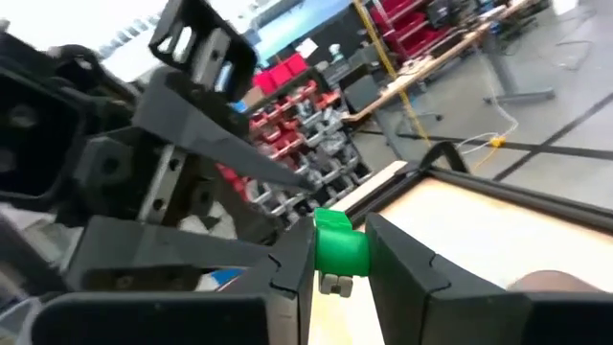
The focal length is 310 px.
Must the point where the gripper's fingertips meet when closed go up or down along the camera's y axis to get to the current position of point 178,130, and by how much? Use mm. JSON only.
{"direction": "up", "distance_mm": 37}

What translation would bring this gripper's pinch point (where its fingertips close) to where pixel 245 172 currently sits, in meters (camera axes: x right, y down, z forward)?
(-0.035, -0.019, 0.012)

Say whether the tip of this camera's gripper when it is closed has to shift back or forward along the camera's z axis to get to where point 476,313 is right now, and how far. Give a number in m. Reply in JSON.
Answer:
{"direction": "back", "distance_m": 0.065}

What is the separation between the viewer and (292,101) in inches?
87.78

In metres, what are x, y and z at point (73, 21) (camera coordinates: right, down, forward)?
(-2.541, -1.655, 3.320)

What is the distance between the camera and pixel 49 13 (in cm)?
321.3

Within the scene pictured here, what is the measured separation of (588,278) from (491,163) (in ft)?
7.053

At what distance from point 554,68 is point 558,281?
350.9cm

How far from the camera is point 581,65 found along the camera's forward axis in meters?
2.593

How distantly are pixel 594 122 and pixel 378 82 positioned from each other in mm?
1369

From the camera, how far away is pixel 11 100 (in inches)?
4.46

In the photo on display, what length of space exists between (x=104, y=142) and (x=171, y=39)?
5.5 centimetres

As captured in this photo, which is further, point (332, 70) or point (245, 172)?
point (332, 70)

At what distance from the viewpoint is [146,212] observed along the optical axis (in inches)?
5.54

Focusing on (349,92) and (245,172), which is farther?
(349,92)

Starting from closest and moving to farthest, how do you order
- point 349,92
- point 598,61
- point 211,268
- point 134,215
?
point 211,268
point 134,215
point 349,92
point 598,61

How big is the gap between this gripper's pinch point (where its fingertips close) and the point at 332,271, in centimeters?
1.9

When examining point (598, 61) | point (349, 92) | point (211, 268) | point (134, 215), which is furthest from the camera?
point (598, 61)

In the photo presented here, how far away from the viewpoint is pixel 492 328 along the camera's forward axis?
0.134ft

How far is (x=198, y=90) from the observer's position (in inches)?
5.51

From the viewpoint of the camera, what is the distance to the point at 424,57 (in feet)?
8.392

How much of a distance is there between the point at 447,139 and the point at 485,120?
355mm

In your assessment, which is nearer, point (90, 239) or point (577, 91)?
point (90, 239)

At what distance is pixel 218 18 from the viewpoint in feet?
0.512

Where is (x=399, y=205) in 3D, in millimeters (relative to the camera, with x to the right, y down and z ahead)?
(192, 65, 644)

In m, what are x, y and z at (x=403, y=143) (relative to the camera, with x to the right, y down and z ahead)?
(1.083, -0.348, 3.481)

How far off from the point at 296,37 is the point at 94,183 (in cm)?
507.9
